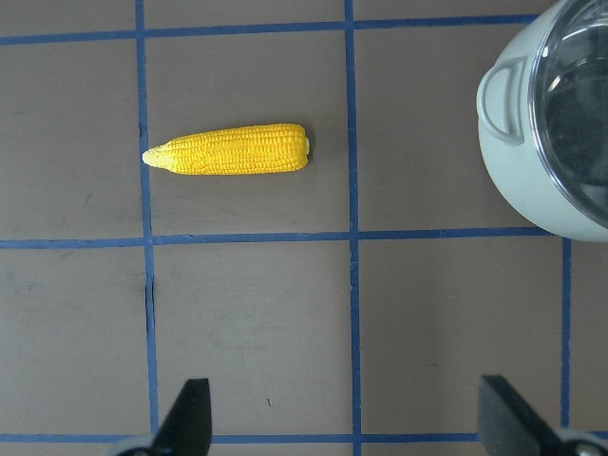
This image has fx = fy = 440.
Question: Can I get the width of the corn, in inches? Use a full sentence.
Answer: The span of the corn from edge to edge is 1.8in.

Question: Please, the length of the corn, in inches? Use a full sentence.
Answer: A ruler laid along the corn would read about 7.2in.

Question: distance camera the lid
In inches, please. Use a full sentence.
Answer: From where the picture was taken, the lid is about 17.5in away.

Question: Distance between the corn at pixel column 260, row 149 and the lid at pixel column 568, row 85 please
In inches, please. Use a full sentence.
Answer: Between the corn at pixel column 260, row 149 and the lid at pixel column 568, row 85, the distance is 12.6in.

